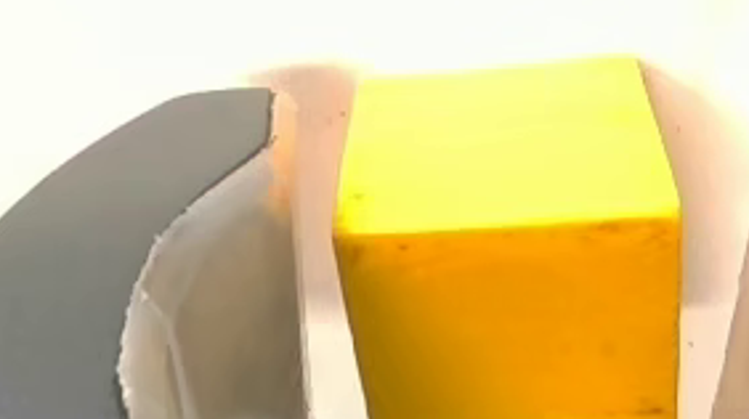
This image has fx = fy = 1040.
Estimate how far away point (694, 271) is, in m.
0.17
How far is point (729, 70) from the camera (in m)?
0.15
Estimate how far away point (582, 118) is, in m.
0.13
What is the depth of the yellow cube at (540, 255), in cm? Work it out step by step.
Physical size ≈ 3.8 cm
Opposite edges: (339, 263), (681, 251)
Size in the image = √((681 - 339)² + (263 - 251)²) = 342 px
Depth = focal length × physical size / size in the image = 1040 × 3.8 / 342 = 11.6 cm
